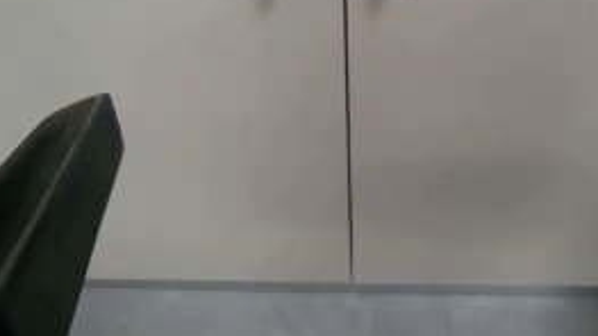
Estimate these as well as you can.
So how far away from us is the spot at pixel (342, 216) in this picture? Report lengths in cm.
73.7 cm.
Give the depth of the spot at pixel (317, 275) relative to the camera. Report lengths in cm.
82.0 cm.
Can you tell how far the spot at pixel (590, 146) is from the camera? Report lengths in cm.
64.5 cm.
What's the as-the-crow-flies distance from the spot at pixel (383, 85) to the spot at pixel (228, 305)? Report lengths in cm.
43.0 cm.
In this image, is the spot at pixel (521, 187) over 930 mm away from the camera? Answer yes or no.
No.
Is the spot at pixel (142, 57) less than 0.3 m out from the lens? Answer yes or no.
No.
